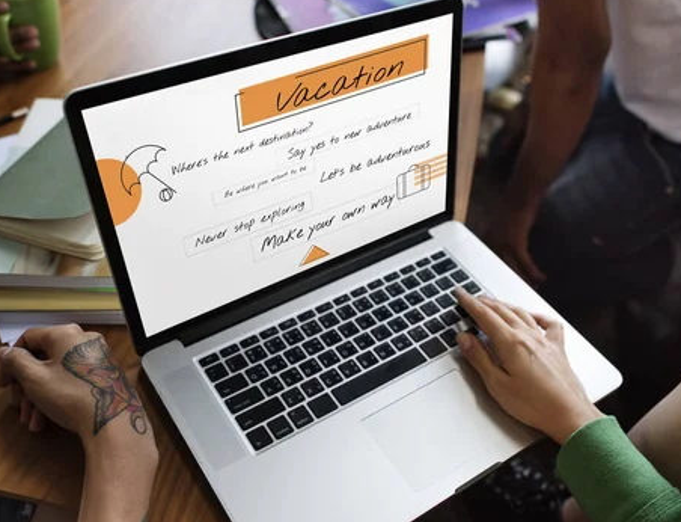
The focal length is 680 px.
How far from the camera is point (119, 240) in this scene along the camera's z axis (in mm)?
599

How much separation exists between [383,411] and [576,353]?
23 cm

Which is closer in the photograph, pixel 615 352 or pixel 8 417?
pixel 8 417

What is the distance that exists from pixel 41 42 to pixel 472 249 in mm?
694

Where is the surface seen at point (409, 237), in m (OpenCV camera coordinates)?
(0.08, -0.03, 0.81)

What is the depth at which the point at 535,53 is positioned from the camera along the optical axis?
117 centimetres

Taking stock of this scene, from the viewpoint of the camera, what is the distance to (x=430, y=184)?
795 mm

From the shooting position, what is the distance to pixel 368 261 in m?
0.78

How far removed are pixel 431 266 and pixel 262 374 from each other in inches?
9.7

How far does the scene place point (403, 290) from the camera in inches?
29.9

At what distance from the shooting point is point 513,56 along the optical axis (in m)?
1.94

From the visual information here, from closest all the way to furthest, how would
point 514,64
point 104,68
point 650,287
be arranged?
point 104,68 → point 650,287 → point 514,64

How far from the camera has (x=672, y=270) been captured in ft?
5.03

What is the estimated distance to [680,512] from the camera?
2.04 ft

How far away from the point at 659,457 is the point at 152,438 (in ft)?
1.83

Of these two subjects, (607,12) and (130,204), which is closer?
(130,204)

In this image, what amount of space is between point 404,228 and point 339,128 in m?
0.17

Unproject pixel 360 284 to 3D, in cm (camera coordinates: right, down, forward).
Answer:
(2, 3, 76)

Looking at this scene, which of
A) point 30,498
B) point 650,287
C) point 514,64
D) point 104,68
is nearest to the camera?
point 30,498

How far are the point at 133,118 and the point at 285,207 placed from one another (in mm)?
185

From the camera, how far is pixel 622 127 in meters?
1.30

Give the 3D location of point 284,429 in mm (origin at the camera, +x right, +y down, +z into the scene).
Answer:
(-52, 156, 627)

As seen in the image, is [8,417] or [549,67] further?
[549,67]
